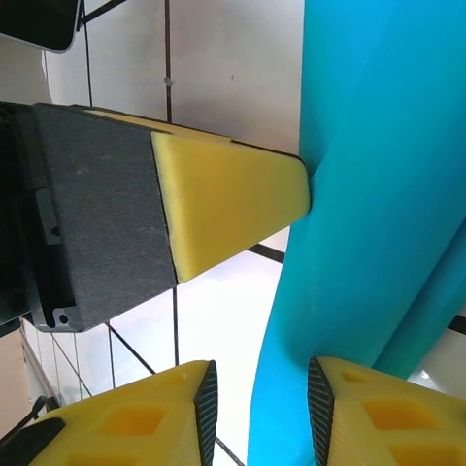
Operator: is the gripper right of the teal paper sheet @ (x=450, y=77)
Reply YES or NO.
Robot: NO
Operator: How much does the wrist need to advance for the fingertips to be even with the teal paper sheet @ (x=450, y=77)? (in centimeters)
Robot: 0.9 cm along the approach axis.
